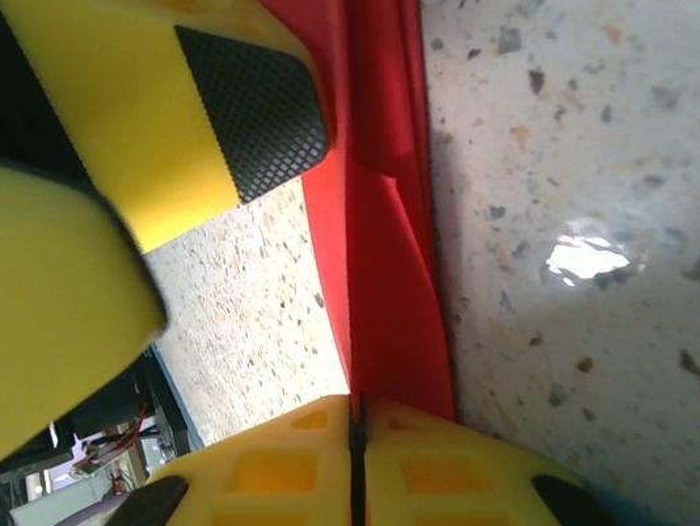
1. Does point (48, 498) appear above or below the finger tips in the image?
below
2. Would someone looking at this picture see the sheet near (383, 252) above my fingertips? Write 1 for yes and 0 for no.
1
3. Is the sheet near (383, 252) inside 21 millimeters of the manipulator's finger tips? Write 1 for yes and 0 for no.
0
